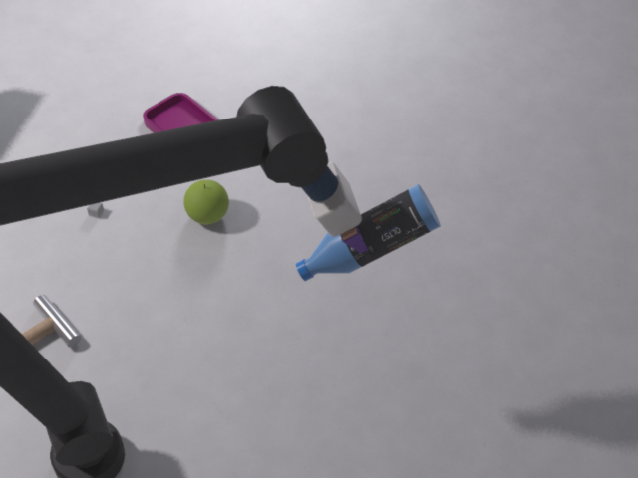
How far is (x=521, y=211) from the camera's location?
1780 mm

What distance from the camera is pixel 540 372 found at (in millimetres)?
1556

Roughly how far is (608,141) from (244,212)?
2.514ft

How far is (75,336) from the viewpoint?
5.088ft

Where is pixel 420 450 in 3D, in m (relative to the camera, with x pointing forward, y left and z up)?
(1.462, -0.160, -0.335)

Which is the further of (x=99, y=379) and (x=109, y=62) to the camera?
(x=109, y=62)

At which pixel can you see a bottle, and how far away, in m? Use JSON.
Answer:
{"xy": [376, 234], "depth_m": 1.288}

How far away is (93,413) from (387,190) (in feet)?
2.454

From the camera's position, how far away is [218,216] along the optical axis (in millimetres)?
1706

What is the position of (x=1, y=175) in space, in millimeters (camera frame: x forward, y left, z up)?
(954, 327, 65)

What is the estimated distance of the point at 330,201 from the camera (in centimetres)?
121.6

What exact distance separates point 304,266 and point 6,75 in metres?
1.004

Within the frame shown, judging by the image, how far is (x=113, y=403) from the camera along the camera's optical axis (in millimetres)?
1500

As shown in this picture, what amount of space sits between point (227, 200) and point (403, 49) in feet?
2.030

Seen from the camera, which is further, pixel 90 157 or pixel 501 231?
pixel 501 231

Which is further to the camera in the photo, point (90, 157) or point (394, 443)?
point (394, 443)

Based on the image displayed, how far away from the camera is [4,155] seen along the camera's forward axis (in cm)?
184.0

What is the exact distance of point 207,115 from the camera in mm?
1901
